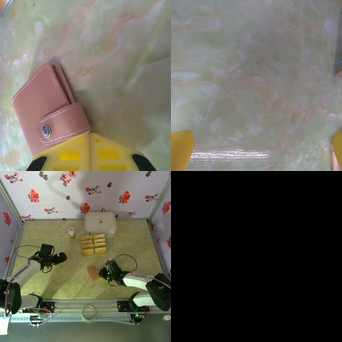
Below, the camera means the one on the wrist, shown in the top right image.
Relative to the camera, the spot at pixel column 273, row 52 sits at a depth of 0.18 m.
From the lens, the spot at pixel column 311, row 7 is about 0.20 m away.
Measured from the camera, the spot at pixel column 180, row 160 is 0.08 m away.
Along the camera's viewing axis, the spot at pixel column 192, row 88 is 0.15 m out.
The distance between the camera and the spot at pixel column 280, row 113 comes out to 0.19 m.
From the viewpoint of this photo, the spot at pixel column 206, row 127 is 0.15 m away.
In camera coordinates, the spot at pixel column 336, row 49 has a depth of 0.23 m.
